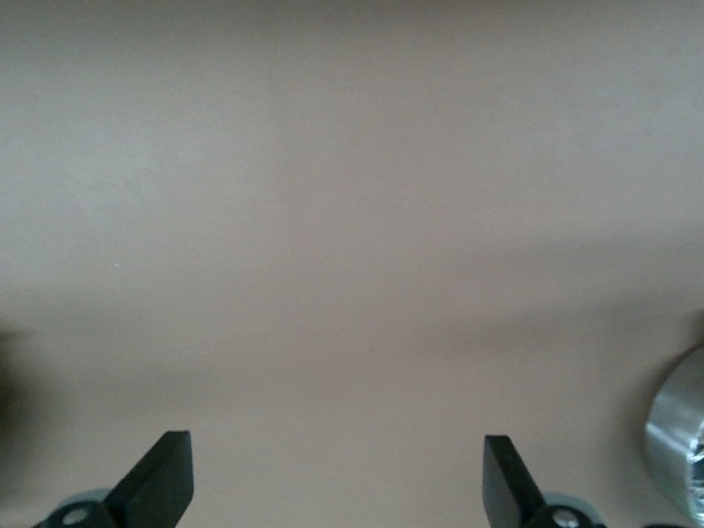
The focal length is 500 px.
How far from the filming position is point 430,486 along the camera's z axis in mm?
550

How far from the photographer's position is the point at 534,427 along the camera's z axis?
0.535 metres

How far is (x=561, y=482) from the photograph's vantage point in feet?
1.784

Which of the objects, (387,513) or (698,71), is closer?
(698,71)

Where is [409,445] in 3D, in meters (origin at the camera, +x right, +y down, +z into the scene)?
(0.064, 0.200, 0.543)

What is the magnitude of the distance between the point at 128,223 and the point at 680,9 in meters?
0.590

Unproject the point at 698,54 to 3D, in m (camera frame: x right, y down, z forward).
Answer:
(0.343, -0.208, 0.472)

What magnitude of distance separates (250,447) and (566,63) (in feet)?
1.707

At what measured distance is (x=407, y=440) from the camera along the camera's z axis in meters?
0.543

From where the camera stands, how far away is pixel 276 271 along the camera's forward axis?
52.0cm

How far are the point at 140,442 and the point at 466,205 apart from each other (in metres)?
0.438

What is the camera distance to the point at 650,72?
0.476 m

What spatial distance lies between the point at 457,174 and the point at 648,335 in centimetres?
27.0

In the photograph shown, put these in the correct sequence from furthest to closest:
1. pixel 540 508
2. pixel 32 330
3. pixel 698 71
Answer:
pixel 32 330, pixel 698 71, pixel 540 508

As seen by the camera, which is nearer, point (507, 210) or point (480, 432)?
point (507, 210)

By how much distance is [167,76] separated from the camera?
0.496 m

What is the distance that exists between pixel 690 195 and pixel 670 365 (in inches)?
7.23

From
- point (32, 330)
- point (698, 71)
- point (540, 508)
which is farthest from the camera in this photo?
point (32, 330)

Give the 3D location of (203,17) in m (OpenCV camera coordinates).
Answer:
(-0.144, -0.240, 0.487)

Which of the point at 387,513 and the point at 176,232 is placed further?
the point at 387,513

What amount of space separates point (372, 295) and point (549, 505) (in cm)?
41.3

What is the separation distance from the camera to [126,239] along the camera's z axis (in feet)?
1.712

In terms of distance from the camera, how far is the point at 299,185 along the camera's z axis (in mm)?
506
